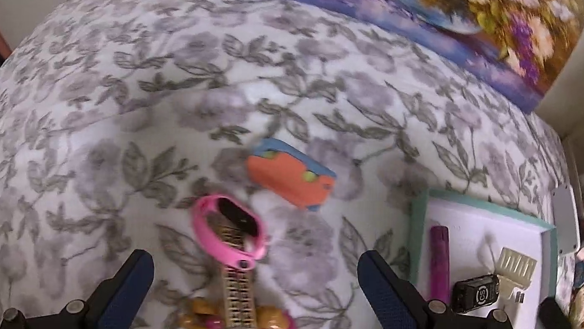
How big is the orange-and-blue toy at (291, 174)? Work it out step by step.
Real size ~ 7.1 cm
Edges: (252, 151), (328, 196)
Size in the image = sqrt((328 - 252)**2 + (196 - 151)**2) = 88 px
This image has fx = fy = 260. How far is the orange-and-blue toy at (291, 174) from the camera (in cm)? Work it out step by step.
Distance = focal length * real size / size in the image = 260 * 7.1 / 88 = 21.0 cm
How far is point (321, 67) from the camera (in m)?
0.271
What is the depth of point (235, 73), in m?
0.269
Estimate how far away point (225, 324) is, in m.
0.141
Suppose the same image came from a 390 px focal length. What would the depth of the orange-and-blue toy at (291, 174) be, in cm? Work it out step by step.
Distance = focal length * real size / size in the image = 390 * 7.1 / 88 = 31.5 cm
